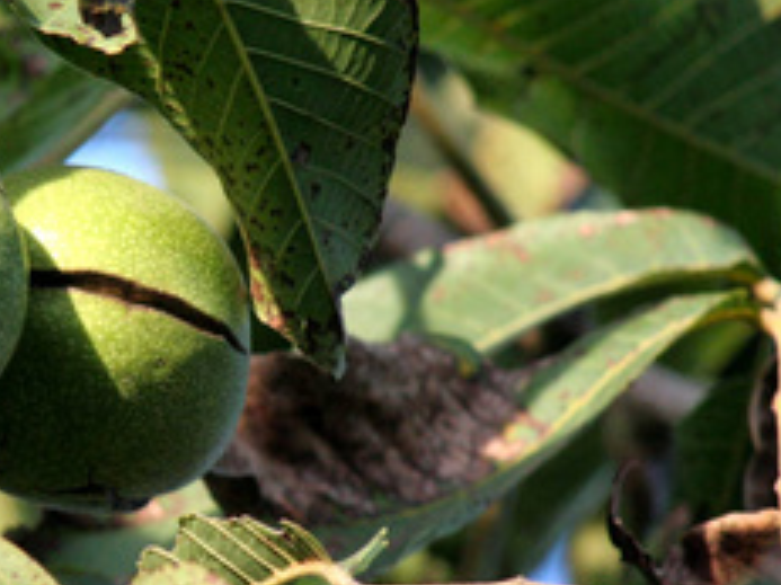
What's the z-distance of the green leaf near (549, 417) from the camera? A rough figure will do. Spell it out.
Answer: Forty-two centimetres.
